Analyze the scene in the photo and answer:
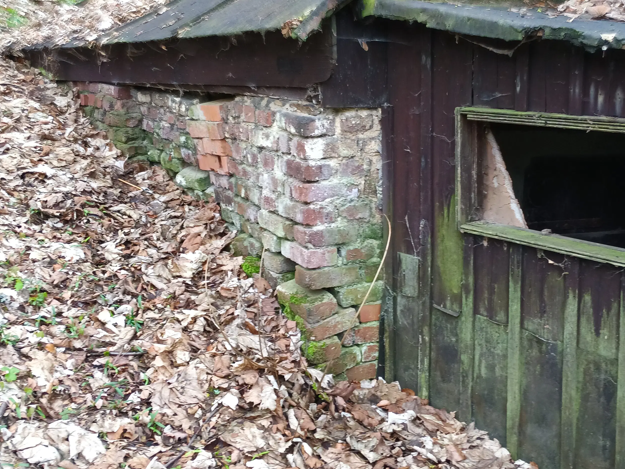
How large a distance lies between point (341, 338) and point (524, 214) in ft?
5.01

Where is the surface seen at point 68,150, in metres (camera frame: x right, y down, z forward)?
(-2.23, -0.77, 5.93)

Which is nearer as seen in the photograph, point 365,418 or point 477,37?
point 477,37

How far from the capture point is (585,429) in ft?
10.6

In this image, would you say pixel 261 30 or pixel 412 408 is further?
pixel 412 408

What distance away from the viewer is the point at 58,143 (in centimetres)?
604

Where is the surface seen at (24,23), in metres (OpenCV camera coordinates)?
(-4.07, -2.99, 9.05)

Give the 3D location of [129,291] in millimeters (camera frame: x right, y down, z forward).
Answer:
(-1209, 369, 4346)

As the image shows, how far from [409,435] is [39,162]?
386 centimetres

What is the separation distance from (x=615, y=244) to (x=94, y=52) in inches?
198

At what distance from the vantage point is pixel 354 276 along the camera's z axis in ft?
13.2

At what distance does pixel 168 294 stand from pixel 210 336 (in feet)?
1.71

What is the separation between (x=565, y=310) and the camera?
3.18 m

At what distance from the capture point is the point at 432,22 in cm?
308

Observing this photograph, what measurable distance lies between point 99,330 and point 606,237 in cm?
385

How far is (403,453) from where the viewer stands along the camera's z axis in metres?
3.67

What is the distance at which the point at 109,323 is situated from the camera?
4.04m

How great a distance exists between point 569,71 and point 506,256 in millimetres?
1019

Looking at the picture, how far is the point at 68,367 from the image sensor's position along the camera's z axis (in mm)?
3647

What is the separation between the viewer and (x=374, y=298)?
415 cm

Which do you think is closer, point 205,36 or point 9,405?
point 9,405
